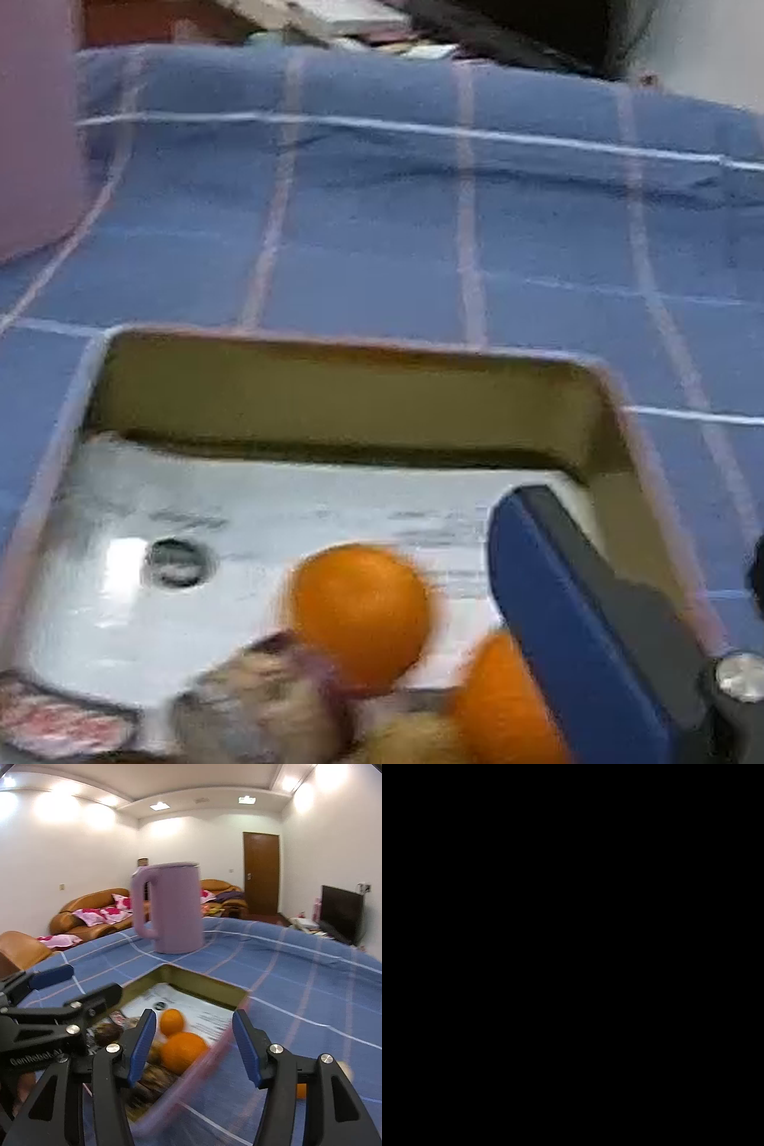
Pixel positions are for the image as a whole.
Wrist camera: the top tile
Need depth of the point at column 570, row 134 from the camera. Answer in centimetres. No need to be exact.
44 cm
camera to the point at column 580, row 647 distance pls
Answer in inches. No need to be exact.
4 in
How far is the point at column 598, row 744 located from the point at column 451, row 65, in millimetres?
420 mm
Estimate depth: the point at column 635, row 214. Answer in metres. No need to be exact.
0.43 m
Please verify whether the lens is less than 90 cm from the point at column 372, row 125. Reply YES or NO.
YES
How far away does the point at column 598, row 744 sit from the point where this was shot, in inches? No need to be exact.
4 in
